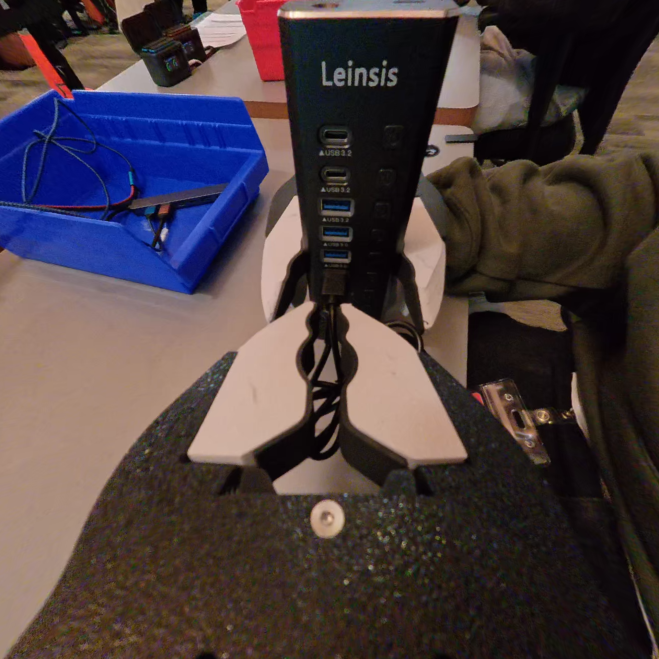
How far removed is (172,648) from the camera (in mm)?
36

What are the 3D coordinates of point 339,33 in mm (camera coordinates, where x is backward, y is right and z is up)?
(-76, 3, 81)

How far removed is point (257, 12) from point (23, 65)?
4.657 meters

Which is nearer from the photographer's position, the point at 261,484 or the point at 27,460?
the point at 261,484

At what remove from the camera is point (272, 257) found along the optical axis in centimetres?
15.2

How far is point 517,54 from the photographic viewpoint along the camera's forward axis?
0.651 meters

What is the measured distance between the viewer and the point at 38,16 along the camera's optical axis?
4.207 feet

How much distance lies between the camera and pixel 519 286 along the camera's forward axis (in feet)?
0.852

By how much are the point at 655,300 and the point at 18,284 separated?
0.594m

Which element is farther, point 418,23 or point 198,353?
point 198,353

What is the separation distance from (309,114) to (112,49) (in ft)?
16.058

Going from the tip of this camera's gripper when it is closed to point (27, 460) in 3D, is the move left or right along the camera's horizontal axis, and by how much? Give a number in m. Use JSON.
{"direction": "left", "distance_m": 0.247}

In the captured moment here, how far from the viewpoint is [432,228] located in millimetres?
156

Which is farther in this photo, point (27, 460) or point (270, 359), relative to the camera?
point (27, 460)

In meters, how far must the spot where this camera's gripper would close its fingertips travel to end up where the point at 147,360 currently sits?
0.217

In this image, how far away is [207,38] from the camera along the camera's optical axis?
0.693m

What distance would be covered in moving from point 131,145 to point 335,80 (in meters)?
0.449

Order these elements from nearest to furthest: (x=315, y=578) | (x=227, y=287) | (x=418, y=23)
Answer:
1. (x=315, y=578)
2. (x=418, y=23)
3. (x=227, y=287)

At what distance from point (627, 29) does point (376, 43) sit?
926 millimetres

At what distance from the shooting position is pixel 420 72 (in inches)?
3.20

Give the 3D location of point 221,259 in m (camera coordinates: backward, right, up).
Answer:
(-0.326, -0.128, 0.082)

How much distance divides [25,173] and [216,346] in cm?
34.3

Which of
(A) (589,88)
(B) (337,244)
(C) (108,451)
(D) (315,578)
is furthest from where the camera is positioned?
(A) (589,88)

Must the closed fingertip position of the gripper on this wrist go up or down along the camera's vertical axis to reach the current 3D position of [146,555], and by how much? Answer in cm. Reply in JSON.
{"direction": "down", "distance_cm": 4.7}

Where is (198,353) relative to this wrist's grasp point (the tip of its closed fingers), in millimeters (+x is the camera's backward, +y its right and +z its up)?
(-122, -125, -33)

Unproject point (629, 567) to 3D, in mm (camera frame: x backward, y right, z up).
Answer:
(-175, 190, -151)

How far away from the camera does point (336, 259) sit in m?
0.142
